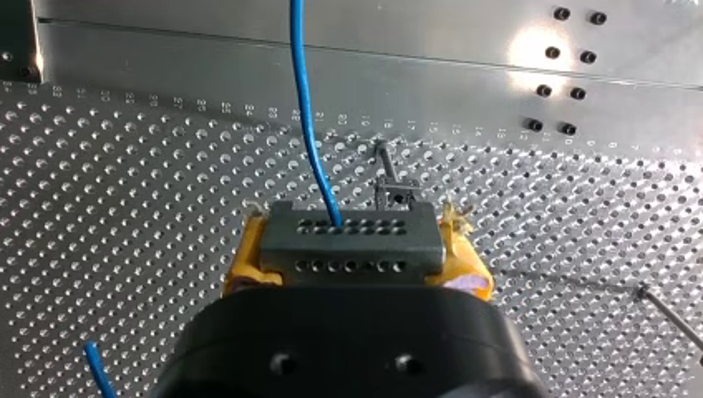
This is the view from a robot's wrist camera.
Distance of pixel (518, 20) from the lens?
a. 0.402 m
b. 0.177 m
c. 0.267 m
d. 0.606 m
a.

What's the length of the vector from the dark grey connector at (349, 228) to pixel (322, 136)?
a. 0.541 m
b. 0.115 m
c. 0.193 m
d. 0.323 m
d.

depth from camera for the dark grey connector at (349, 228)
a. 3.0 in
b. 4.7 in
b.

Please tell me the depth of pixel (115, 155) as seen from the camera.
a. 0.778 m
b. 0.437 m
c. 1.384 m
b.

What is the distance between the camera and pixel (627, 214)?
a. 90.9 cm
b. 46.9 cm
b.

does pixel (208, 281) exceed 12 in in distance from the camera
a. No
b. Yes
b.

